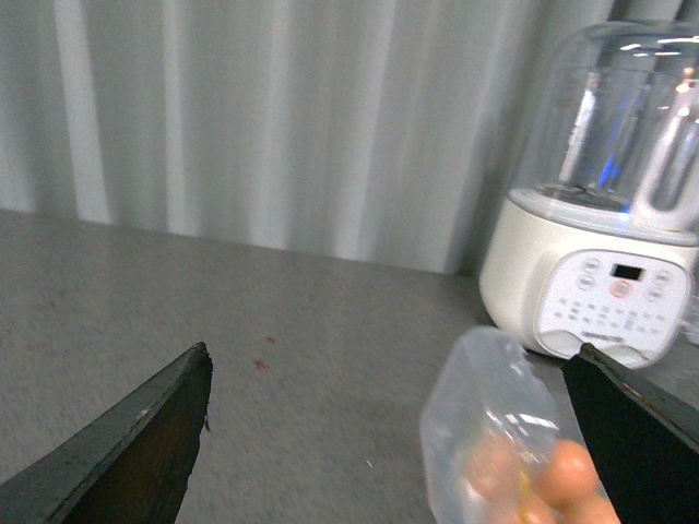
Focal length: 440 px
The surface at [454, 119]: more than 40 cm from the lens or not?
Yes.

